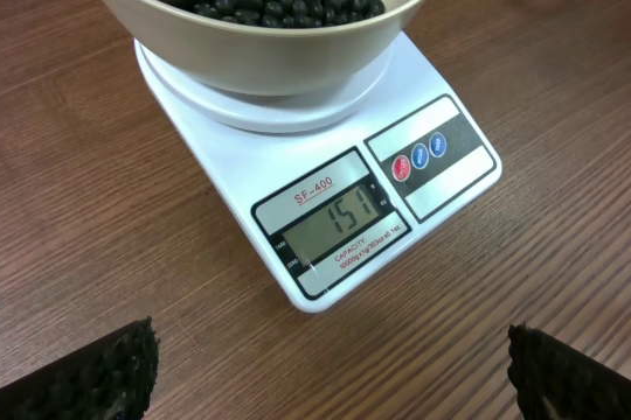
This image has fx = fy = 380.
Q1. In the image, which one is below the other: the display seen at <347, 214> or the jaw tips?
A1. The jaw tips

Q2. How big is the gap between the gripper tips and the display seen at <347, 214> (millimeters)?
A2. 109 millimeters

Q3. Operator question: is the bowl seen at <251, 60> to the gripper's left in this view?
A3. Yes

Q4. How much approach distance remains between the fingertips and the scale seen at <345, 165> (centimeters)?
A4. 12.4 centimeters

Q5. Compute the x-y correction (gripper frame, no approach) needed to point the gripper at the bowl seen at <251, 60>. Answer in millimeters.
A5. 32 millimeters left, then 61 millimeters up

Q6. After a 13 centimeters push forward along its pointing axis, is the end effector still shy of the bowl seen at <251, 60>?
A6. No

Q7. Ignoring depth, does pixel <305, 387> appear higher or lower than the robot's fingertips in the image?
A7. Lower

